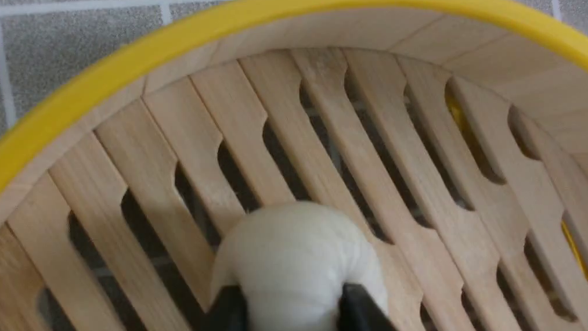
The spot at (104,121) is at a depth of 5.4 in.
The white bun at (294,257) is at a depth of 4.3 in.
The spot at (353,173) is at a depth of 6.3 in.
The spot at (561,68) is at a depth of 5.9 in.
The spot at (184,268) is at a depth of 5.6 in.
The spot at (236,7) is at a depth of 4.8 in.
